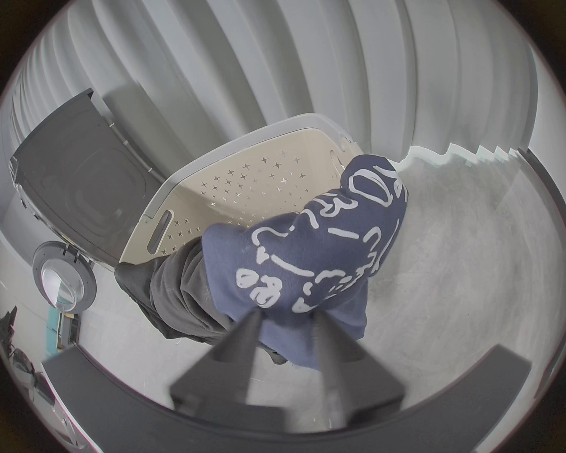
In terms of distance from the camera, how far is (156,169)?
53.2 centimetres

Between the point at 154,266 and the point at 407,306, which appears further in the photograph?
the point at 407,306

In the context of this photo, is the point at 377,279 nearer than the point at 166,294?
No

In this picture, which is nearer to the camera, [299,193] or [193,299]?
[193,299]

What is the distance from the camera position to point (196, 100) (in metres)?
0.45

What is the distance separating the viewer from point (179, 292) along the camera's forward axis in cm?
11.6

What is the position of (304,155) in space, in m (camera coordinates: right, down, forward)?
(0.040, -0.134, 0.274)

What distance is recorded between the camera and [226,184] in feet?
1.12

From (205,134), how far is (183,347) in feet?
2.79

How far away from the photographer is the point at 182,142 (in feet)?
1.69

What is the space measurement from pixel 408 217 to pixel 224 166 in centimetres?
56.2

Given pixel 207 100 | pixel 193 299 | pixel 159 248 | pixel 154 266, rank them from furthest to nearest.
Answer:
pixel 207 100 → pixel 159 248 → pixel 154 266 → pixel 193 299

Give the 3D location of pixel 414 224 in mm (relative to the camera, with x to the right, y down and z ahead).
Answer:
(420, -6, 397)

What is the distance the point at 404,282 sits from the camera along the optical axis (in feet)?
1.05

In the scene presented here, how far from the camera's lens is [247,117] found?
1.562 feet

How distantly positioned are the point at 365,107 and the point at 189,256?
0.66 metres

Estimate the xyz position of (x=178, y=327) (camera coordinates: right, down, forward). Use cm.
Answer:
(-12.5, 12.0, 13.8)

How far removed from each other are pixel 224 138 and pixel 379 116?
640 millimetres

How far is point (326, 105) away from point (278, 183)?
1.227 ft

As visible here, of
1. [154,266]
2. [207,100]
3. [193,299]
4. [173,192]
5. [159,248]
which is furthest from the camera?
[207,100]

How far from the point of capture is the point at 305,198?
36.6cm

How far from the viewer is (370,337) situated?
28.2cm

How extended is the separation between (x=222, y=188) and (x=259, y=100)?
0.37 metres
